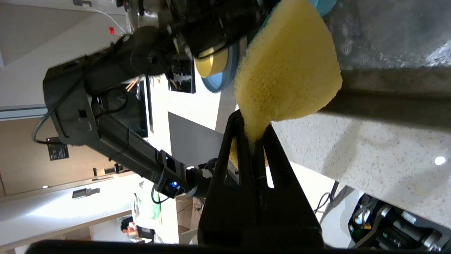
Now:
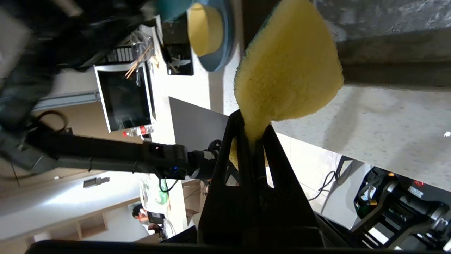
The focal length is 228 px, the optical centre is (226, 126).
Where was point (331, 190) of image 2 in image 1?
[325, 212]
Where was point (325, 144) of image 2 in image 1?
[325, 171]
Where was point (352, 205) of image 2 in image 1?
[347, 228]
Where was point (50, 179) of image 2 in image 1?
[38, 188]
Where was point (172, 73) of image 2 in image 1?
[172, 89]
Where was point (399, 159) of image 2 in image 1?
[396, 191]
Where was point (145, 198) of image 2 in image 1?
[136, 211]
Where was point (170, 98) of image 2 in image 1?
[169, 113]
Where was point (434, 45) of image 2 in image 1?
[425, 81]
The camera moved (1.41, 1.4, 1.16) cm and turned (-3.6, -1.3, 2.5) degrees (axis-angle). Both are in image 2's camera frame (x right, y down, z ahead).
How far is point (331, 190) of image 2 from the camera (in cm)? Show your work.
Match in image 1: (325, 212)
Lens distortion: small
Without the rotation = (325, 212) rotated by (3.6, 1.3, -2.5) degrees = (332, 192)
Shift in y = 192 − 190 = 2 px, too small to triangulate
Estimated depth ≈ 113.1 cm
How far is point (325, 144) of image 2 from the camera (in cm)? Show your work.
Match in image 1: (325, 171)
Lens distortion: small
Without the rotation = (325, 171) rotated by (3.6, 1.3, -2.5) degrees = (332, 152)
Shift in y = 152 − 144 = 8 px, too small to triangulate
Estimated depth ≈ 34.6 cm
